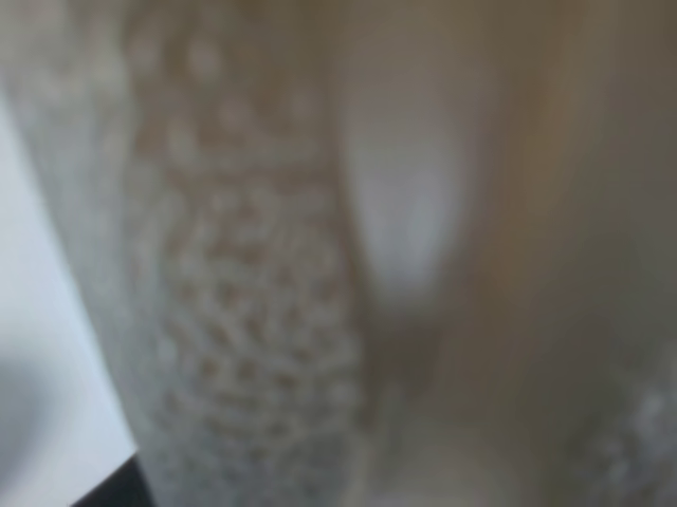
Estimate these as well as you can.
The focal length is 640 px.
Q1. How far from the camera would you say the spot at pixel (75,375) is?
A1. It's 23.7 centimeters away.

